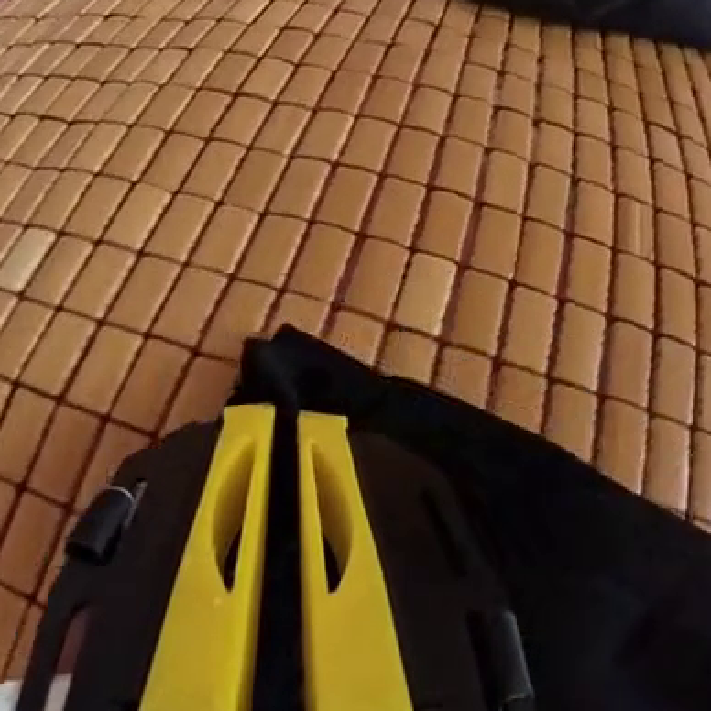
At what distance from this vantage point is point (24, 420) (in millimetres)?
227

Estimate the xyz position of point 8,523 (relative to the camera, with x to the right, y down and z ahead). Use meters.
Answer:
(-0.168, 0.079, 0.205)

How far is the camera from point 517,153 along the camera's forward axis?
0.33 m

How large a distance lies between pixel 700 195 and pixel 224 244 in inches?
13.37

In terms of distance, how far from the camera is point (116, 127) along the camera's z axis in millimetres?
319

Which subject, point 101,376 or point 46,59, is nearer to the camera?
point 101,376

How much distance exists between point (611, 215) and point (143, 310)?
290mm

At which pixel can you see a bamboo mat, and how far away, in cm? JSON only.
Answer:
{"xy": [228, 114], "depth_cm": 32.8}

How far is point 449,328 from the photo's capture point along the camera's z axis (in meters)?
0.27

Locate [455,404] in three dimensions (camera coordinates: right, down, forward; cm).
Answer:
(4.8, 2.2, 24.4)

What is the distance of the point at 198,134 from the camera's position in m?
0.32

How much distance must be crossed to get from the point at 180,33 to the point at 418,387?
359 millimetres

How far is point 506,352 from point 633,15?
39.5 centimetres

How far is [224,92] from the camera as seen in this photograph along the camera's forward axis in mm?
341

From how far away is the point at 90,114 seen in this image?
328mm

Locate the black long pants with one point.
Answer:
(686,666)

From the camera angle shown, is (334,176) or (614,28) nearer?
(334,176)

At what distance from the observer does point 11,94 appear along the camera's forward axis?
1.124ft

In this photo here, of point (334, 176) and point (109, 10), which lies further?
point (109, 10)
